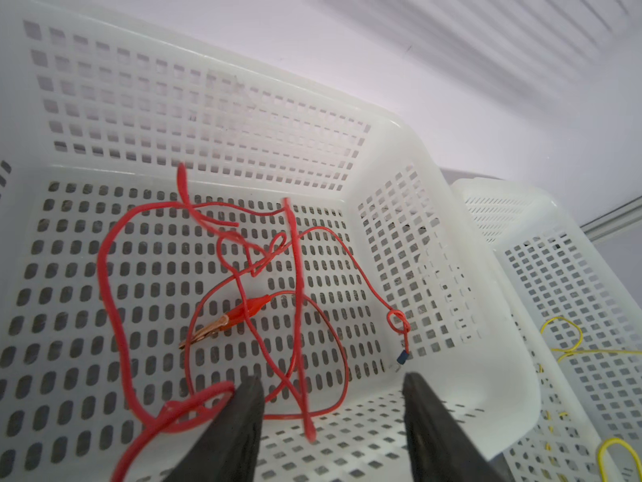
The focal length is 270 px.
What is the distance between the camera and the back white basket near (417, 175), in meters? About 0.260m.
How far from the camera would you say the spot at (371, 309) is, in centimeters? About 27.0cm.
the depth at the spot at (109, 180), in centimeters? About 22.0cm.
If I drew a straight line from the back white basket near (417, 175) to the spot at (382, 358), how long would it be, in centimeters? About 16.5cm.
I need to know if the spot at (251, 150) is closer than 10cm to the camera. No.
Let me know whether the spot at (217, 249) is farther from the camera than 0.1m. Yes.
